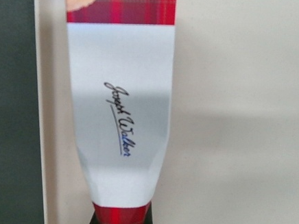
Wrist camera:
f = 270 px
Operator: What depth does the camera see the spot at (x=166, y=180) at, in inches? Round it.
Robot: approx. 9 inches
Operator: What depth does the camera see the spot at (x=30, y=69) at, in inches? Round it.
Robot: approx. 8 inches
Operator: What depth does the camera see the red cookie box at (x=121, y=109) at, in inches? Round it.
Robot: approx. 4 inches
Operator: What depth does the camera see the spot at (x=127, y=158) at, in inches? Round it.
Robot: approx. 4 inches
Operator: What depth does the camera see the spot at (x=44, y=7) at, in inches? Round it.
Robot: approx. 7 inches
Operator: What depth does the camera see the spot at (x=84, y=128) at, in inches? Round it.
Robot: approx. 4 inches
